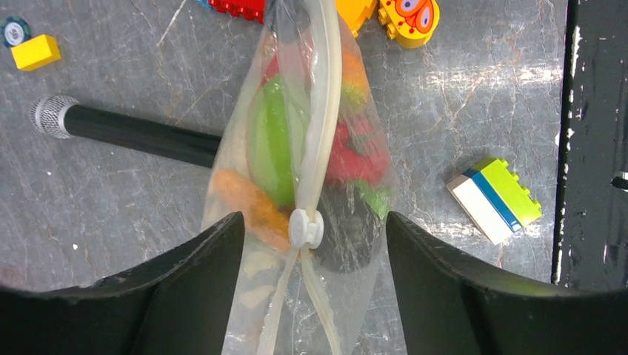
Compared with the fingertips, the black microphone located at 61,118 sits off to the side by 270 mm left.
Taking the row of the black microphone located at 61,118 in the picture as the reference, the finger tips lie below it.
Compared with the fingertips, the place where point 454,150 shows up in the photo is higher.
